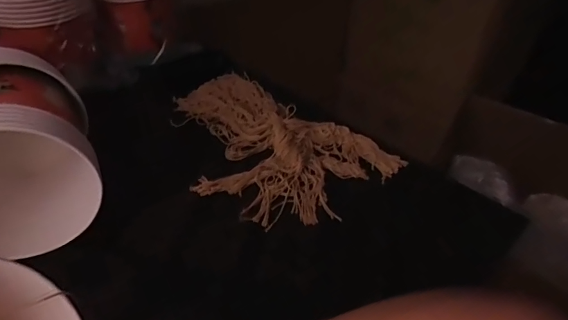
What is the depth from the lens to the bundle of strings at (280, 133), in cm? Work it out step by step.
Edge pixels: (197, 89), (383, 182)
Real span parallel to the image plane ~ 30.5 cm
Apparent span = sqrt((383 - 197)**2 + (182 - 89)**2) = 208 px
Focal length ~ 410 px
Distance from the camera = focal length * real span / apparent span = 410 * 30.5 / 208 = 60.1 cm
